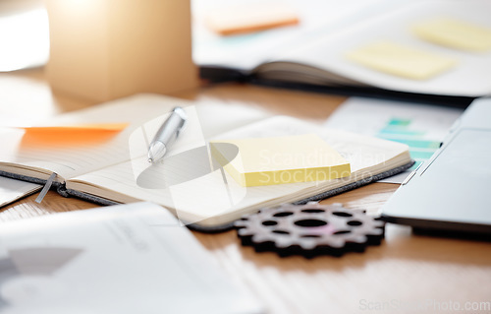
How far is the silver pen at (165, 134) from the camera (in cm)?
94.4
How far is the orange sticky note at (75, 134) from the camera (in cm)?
97.1
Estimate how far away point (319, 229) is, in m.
0.81
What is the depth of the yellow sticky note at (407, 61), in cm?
120.3
